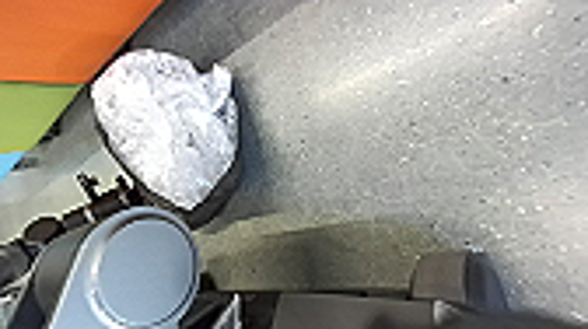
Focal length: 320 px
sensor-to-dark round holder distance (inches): 23
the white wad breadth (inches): 10
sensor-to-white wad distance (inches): 20
